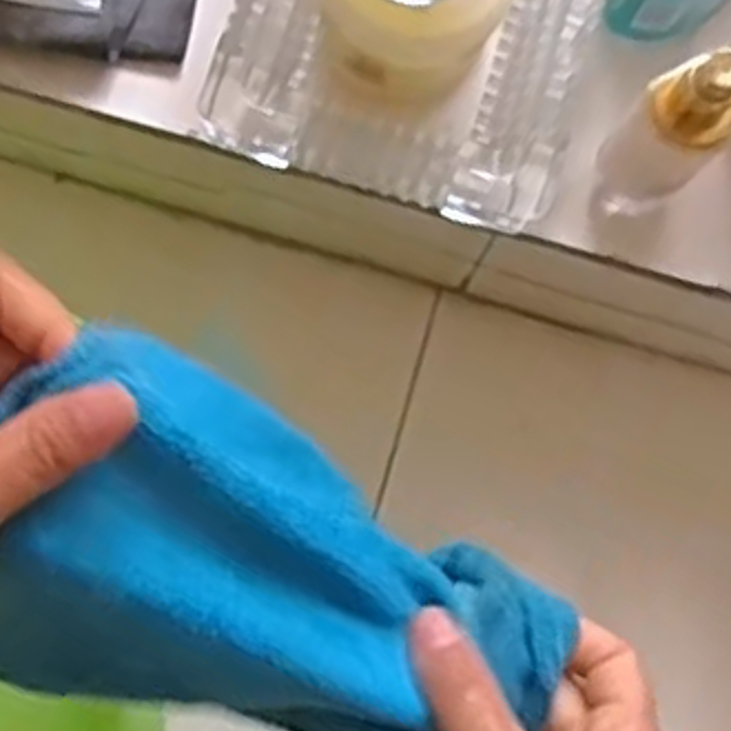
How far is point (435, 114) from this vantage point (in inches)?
21.89

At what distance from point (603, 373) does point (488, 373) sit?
0.057 m

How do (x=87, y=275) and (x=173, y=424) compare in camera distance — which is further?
(x=87, y=275)

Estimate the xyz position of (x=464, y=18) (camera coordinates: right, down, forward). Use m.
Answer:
(0.038, -0.133, 0.494)

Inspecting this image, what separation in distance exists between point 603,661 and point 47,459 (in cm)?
19.1

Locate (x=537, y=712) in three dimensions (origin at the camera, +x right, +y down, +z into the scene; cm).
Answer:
(5.0, 10.1, 40.2)

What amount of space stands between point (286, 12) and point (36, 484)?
30.2 centimetres

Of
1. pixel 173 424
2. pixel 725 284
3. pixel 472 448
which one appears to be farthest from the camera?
pixel 472 448

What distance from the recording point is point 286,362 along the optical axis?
0.654 m

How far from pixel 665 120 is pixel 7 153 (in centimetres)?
33.0

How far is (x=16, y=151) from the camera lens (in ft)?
2.109

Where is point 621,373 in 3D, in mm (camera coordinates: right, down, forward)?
(125, 3, 655)

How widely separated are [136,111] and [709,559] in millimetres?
345

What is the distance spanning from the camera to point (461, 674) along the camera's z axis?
15.09 inches

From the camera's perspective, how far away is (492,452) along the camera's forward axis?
642 millimetres

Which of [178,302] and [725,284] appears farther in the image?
[178,302]

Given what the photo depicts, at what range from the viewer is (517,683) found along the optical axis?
400mm

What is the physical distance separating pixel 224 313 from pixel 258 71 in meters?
0.153

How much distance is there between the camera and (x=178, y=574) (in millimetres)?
341

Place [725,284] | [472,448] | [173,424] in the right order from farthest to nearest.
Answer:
1. [472,448]
2. [725,284]
3. [173,424]

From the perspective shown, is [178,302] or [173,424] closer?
[173,424]

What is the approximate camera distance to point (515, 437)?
0.643 metres

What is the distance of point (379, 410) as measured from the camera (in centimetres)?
64.4
